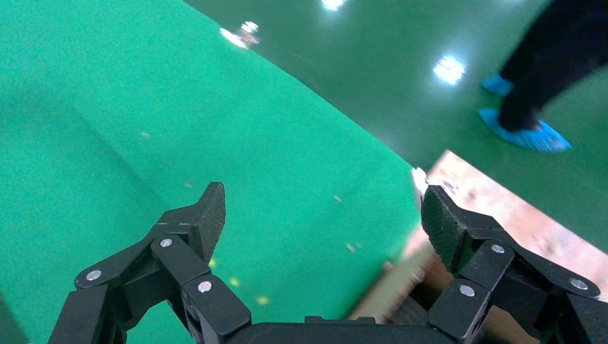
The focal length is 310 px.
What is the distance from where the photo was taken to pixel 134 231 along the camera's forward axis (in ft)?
1.694

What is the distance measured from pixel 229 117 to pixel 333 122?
190mm

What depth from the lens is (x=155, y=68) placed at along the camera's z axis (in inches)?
24.93

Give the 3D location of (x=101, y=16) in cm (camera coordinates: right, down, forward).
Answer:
(-45.9, -35.6, 69.4)

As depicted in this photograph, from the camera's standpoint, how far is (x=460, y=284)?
83 mm

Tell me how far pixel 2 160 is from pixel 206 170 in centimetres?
41.1

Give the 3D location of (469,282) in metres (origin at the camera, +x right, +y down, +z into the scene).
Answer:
(0.044, 0.029, 0.084)

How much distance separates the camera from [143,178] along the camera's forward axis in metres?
0.547

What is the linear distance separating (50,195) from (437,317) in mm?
687

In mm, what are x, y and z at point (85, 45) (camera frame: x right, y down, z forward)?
(-477, -281, 670)

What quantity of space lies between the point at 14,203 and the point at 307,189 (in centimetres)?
52.9

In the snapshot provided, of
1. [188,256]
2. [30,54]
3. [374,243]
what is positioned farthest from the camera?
[30,54]

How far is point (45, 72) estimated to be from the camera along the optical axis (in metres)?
0.653

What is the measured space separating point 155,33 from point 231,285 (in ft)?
1.828

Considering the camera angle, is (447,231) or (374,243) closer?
(447,231)

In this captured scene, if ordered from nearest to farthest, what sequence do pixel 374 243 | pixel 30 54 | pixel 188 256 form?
pixel 188 256 → pixel 374 243 → pixel 30 54

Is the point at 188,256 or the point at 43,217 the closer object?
the point at 188,256

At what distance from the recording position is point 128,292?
0.090m

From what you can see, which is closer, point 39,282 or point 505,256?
point 505,256

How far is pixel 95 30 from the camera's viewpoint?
2.238 ft

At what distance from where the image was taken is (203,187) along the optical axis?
0.527 metres

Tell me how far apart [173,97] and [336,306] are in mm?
480

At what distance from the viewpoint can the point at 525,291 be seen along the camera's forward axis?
0.092 m
